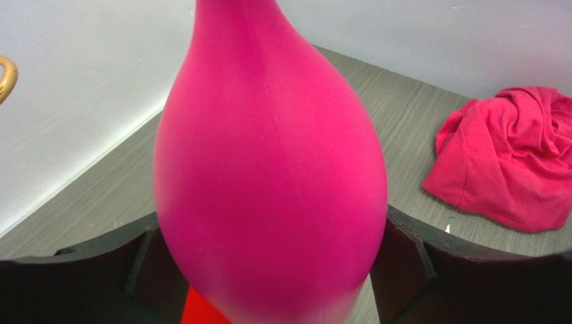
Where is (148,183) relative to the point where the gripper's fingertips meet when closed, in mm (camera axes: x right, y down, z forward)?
(-229, 16, 341)

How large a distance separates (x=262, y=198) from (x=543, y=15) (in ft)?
1.882

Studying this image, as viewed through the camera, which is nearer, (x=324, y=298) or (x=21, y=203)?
(x=324, y=298)

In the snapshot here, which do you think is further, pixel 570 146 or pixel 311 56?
pixel 570 146

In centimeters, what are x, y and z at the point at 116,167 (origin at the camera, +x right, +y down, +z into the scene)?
(-30.3, 0.7, 51.8)

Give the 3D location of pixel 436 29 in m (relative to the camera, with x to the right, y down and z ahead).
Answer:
(0.274, -0.245, 0.526)

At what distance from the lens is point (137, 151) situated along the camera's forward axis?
536 mm

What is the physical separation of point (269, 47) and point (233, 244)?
0.049 metres

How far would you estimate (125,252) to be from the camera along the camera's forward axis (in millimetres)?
77

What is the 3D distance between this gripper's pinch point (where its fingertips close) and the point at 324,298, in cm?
7.1

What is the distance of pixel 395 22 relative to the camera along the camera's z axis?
22.08 inches

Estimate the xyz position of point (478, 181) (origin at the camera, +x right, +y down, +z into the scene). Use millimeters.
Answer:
(261, 23, 391)

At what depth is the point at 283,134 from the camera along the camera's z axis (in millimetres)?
67

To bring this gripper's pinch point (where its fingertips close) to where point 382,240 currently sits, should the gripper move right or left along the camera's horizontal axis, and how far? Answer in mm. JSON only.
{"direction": "right", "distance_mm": 39}

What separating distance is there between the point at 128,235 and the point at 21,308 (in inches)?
1.49

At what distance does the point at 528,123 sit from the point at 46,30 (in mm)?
683

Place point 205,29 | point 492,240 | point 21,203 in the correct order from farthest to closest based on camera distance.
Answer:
point 21,203 → point 492,240 → point 205,29

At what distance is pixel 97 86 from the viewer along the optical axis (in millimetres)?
498

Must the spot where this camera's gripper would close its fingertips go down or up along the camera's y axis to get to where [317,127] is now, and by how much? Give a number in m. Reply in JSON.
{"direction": "up", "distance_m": 0.026}

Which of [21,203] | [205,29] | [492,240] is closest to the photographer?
[205,29]

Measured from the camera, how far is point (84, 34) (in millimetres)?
449

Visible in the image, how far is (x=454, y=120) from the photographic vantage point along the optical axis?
469mm

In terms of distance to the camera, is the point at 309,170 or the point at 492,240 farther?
the point at 492,240

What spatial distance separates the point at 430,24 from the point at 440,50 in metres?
0.054

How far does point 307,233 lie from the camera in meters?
0.074

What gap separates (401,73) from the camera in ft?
1.979

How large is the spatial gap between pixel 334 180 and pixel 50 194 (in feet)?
1.952
